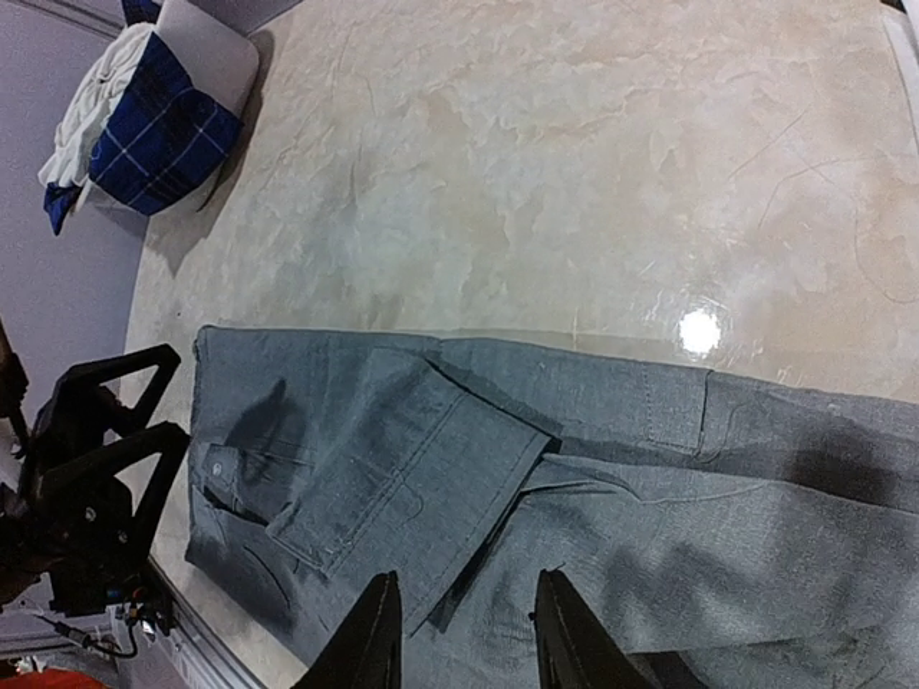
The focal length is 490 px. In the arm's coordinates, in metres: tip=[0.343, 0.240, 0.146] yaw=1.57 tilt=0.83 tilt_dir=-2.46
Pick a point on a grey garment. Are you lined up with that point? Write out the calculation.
Grey garment: at (728, 516)
Where the gripper would land if it went straight down: (624, 510)
Offset right in the picture ≈ 0.044 m
Offset up in the picture ≈ -0.001 m
Picture right, in the arm's axes = (cos(yaw), sin(yaw)) = (cos(1.57), sin(1.57)) = (0.001, 1.000)
Picture up, in the arm's axes = (-sin(yaw), cos(yaw)) = (-1.000, 0.001)
Move = offset right × picture right + offset up × picture up = 0.044 × (0.001, 1.000) + (-0.001) × (-1.000, 0.001) = (0.001, 0.044) m
Goal = tip + move = (0.343, 0.240) + (0.001, 0.044) = (0.344, 0.284) m
Distance to move = √(0.001² + 0.044²) = 0.044 m
Lined up (within 0.02 m)? 0.044 ≥ 0.02, so no
